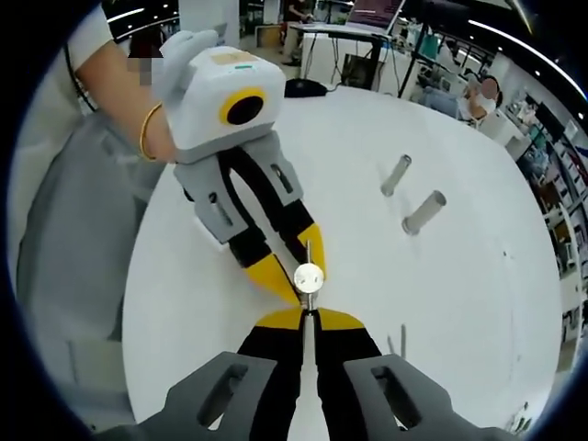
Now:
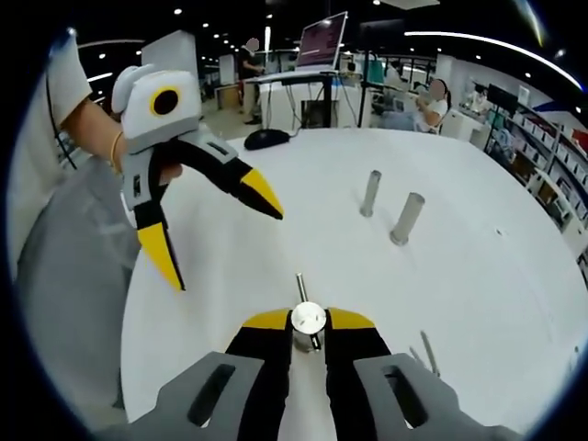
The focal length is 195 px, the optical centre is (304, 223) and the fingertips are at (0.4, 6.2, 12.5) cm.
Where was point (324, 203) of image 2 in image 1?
[348, 171]
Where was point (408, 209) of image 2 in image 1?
[427, 206]
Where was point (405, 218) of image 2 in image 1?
[422, 212]
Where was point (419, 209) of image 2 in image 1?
[438, 209]
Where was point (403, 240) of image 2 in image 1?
[414, 231]
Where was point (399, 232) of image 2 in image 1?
[412, 223]
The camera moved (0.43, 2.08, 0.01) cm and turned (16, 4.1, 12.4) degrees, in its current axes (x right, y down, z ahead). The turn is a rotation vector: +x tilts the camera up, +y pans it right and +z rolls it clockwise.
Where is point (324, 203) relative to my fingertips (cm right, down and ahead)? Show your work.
Same point in image 1: (348, 171)
Lens distortion: too large to triangulate
Depth by eye ~ 27.1 cm
Right of the camera = (x - centre x) * depth / focal length = (324 - 304) * 27.1 / 195 = 2.8 cm
Down from the camera = (y - centre y) * depth / focal length = (203 - 223) * 27.1 / 195 = -2.8 cm
Offset = (right, down, depth) - fingertips = (2.8, -2.8, 27.1) - (0.4, 6.2, 12.5) = (2.4, -9.0, 14.6) cm
Would the fingertips close on that exact spot? no
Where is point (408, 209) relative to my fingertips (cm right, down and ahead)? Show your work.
Same point in image 1: (427, 206)
Lens distortion: too large to triangulate
Depth by eye ~ 18.6 cm
Right of the camera ~ 11.1 cm
Down from the camera ~ -1.5 cm
Offset = (right, down, depth) - fingertips = (11.1, -1.5, 18.6) - (0.4, 6.2, 12.5) = (10.7, -7.7, 6.1) cm
Would the fingertips close on that exact spot? no
